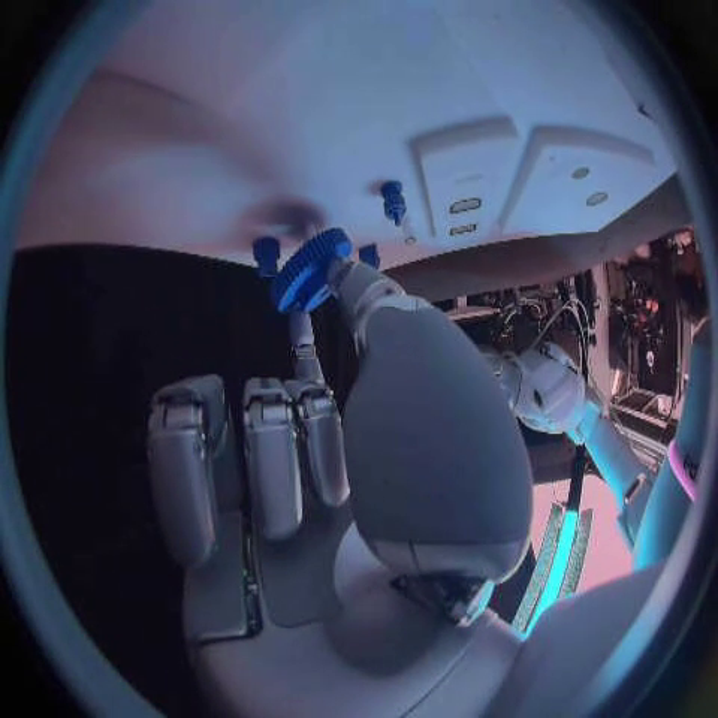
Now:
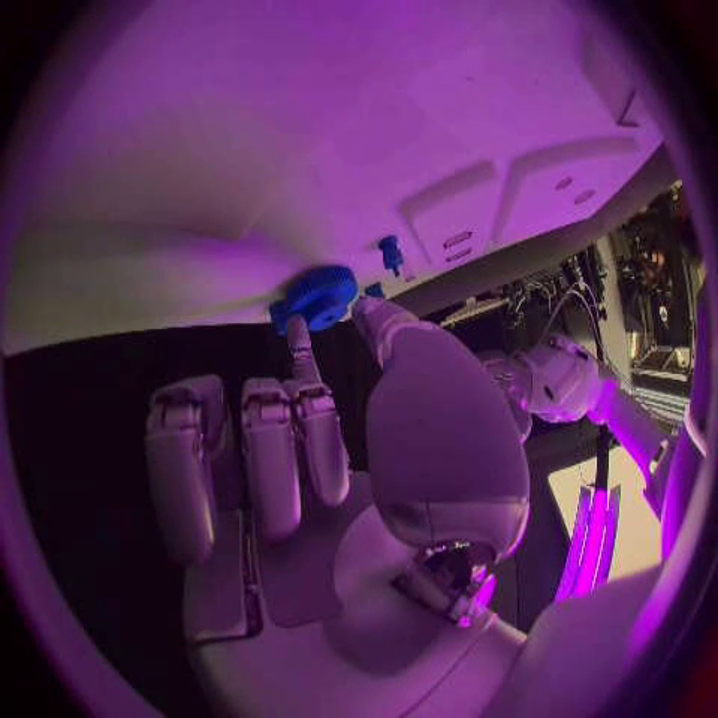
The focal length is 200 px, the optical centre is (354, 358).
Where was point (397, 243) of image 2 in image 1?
[401, 190]
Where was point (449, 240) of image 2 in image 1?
[457, 203]
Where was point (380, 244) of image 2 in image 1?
[382, 188]
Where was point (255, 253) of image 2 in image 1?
[243, 161]
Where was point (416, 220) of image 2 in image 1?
[426, 161]
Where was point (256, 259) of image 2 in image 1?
[243, 170]
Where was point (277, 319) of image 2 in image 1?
[260, 257]
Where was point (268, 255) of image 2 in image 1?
[257, 167]
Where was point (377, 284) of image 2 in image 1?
[372, 246]
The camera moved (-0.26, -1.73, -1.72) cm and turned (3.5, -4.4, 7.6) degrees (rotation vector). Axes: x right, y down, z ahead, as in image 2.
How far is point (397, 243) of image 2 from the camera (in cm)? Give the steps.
In image 1: (401, 190)
Lens distortion: too large to triangulate
Estimated depth ≈ 13.0 cm
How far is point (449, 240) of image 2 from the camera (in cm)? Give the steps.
In image 1: (457, 203)
Lens distortion: too large to triangulate
Estimated depth ≈ 13.1 cm
